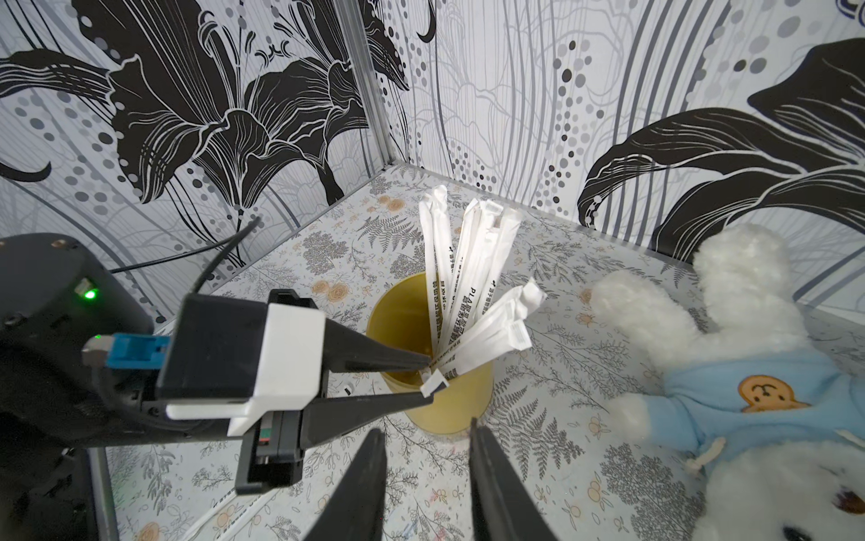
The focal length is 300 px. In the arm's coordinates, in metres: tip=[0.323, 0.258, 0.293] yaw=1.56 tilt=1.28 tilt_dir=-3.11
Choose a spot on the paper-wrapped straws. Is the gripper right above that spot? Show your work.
Paper-wrapped straws: at (468, 261)
Going straight down, the gripper lands: below the image
Gap right in the image ≈ 0.021 m
Gap up in the image ≈ 0.166 m
Image right, in the arm's axes = (cos(yaw), sin(yaw)) = (cos(1.56), sin(1.56)) = (0.011, 1.000)
Image up, in the arm's axes = (-sin(yaw), cos(yaw)) = (-1.000, 0.011)
Move = gap right × image right + gap up × image up = 0.021 × (0.011, 1.000) + 0.166 × (-1.000, 0.011) = (-0.166, 0.023) m
Target = tip + move = (0.323, 0.258) + (-0.166, 0.023) = (0.157, 0.281) m
Length of the move = √((-0.166)² + 0.023²) = 0.168 m
Lined up (within 0.02 m)? 0.168 ≥ 0.02, so no
